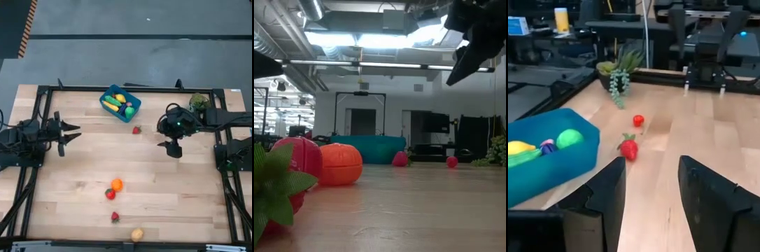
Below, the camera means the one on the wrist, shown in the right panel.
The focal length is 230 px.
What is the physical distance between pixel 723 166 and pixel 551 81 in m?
3.147

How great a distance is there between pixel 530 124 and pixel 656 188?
0.797 feet

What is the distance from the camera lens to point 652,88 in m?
0.704

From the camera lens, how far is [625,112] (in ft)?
1.835

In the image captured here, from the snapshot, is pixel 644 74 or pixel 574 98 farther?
pixel 644 74

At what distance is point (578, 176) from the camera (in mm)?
359

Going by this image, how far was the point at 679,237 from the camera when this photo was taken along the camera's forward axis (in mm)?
267

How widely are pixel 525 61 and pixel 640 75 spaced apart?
339.1cm

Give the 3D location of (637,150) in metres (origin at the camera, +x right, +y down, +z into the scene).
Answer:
(0.005, 0.044, 0.401)

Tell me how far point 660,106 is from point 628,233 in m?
0.381

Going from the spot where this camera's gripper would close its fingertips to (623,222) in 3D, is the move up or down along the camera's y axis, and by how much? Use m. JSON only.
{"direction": "down", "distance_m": 0.101}

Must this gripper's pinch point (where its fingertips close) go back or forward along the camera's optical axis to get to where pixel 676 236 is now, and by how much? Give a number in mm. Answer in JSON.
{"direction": "forward", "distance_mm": 159}

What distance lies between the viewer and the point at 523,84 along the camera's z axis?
302.0 cm

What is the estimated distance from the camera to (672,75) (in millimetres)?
763

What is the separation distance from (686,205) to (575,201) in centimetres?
5.0

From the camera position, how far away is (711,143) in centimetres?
44.7

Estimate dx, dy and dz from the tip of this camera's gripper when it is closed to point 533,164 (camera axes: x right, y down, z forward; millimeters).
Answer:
(-139, 31, 182)

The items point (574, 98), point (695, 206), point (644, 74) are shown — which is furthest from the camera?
point (644, 74)

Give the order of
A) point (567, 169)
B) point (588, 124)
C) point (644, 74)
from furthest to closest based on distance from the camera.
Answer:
point (644, 74) → point (588, 124) → point (567, 169)

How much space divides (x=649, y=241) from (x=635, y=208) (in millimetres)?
51

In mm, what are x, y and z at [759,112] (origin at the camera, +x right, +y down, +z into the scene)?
(310, -34, 570)

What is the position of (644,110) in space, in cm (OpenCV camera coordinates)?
(2.5, -3.7, 56.9)

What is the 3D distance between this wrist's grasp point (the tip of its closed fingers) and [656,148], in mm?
322

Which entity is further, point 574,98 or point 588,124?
point 574,98

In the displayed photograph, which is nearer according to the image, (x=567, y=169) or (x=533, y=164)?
(x=533, y=164)

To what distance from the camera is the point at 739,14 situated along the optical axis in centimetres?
35.8

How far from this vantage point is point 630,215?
292 mm
